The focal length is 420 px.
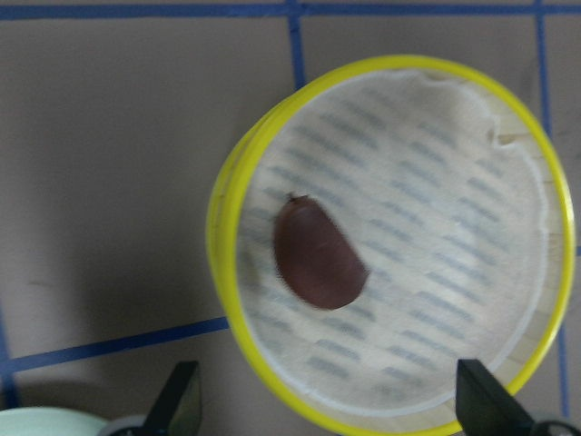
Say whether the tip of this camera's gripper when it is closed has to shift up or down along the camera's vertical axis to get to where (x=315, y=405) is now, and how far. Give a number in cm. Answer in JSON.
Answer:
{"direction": "down", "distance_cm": 5.3}

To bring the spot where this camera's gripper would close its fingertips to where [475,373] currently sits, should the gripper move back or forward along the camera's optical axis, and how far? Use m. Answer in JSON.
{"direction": "back", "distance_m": 0.027}

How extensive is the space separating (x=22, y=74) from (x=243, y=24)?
0.516 feet

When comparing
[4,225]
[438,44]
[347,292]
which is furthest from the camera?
[438,44]

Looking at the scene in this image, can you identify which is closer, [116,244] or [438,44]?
[116,244]

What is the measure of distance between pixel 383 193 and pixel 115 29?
0.218 meters

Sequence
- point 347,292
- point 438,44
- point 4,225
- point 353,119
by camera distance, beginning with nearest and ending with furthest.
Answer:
1. point 347,292
2. point 353,119
3. point 4,225
4. point 438,44

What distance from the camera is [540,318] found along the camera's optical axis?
27.8 centimetres

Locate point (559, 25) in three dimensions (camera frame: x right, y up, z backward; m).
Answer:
(0.257, 0.186, -0.405)

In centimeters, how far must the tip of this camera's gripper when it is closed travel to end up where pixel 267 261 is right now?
9.1

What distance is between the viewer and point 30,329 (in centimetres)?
29.1

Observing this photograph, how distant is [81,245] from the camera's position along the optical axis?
0.297 meters

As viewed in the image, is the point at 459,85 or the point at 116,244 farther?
the point at 116,244

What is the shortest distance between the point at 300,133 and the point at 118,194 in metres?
0.148

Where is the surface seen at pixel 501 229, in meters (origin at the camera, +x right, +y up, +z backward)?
(0.141, -0.008, -0.286)

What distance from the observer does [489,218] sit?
28.5 cm

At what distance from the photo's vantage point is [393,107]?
0.255 meters

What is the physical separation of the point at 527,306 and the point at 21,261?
34.7cm

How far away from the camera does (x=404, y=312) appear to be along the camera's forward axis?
27.8 cm

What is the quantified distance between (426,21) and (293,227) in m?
0.256

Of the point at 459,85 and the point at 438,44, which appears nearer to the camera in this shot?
the point at 459,85

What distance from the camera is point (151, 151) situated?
1.005 feet

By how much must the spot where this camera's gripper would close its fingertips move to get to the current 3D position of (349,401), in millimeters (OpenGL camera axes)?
(23, -57, -102)

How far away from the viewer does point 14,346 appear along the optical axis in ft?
0.950

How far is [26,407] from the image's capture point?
0.965ft

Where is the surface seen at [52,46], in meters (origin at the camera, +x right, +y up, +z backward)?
(-0.164, 0.115, -0.283)

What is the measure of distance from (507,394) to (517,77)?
0.361m
